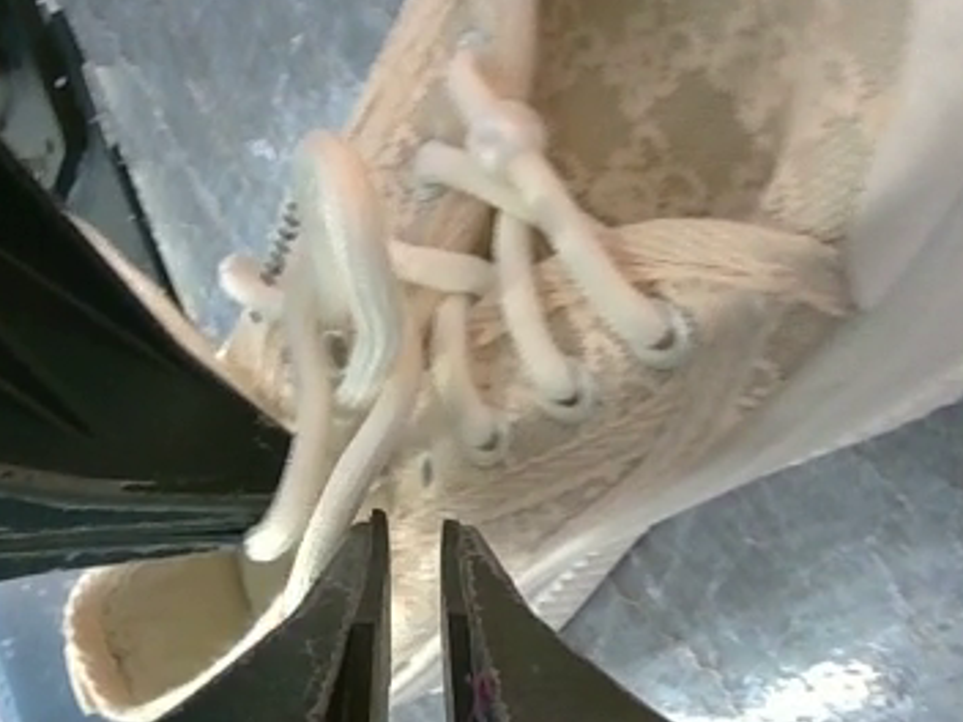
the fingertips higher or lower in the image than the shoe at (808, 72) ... lower
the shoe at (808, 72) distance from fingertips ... 7.9 centimetres
